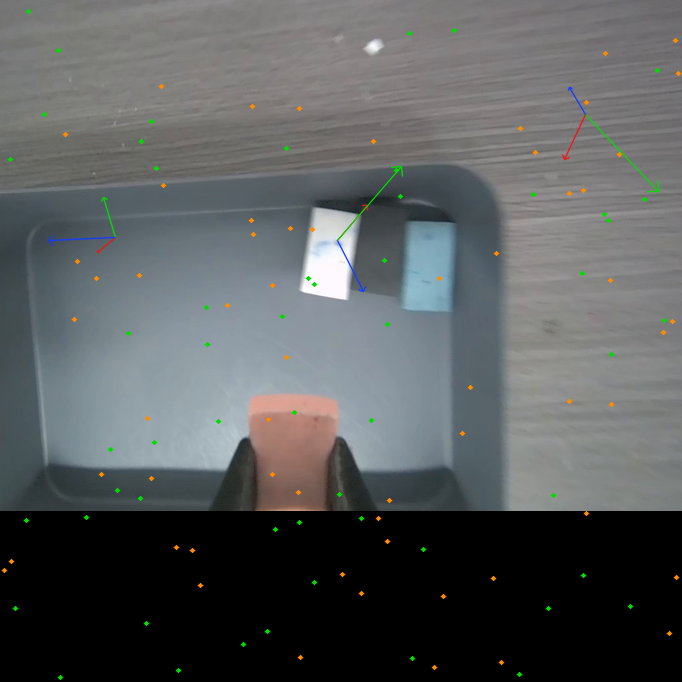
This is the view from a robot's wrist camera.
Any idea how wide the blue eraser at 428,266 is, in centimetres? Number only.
2.6
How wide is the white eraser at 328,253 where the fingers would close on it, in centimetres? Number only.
2.6
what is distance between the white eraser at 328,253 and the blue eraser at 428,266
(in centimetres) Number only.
5.4
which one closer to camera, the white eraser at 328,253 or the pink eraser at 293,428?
pink eraser
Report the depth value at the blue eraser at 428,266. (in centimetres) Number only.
17.1
